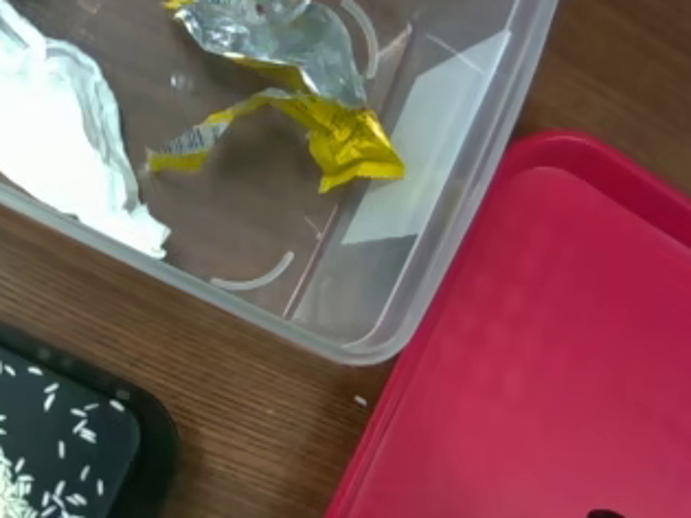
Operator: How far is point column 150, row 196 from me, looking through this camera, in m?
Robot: 0.292 m
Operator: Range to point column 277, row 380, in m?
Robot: 0.305 m
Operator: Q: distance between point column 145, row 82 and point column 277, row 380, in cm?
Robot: 13.9 cm
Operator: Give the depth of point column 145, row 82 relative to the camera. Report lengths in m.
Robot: 0.296 m
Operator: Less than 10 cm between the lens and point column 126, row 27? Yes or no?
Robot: no
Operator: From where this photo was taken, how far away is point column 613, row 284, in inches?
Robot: 14.5 in
